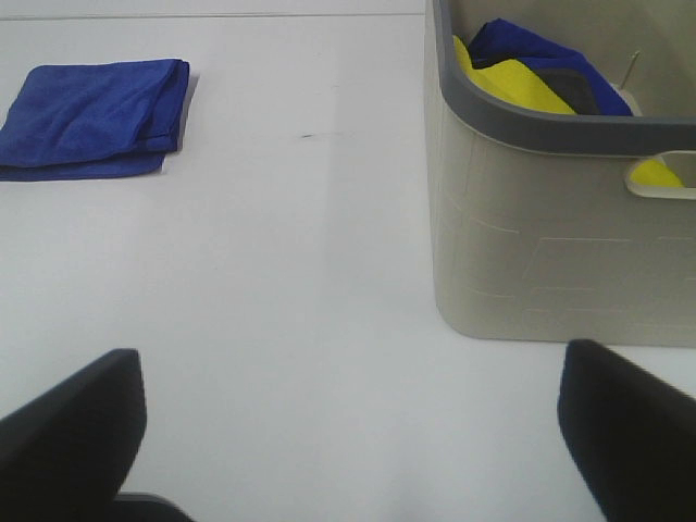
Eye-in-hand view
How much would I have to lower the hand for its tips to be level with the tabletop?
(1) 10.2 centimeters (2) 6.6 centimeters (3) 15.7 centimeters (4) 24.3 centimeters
(4) 24.3 centimeters
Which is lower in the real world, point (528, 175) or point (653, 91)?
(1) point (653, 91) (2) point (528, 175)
(1) point (653, 91)
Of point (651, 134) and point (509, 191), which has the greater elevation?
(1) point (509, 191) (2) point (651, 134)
(2) point (651, 134)
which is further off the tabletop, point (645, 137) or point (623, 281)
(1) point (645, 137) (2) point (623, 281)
(1) point (645, 137)
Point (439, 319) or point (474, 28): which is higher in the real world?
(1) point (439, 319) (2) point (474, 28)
(2) point (474, 28)
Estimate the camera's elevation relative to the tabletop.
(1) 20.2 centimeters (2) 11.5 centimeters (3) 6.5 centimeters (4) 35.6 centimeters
(4) 35.6 centimeters
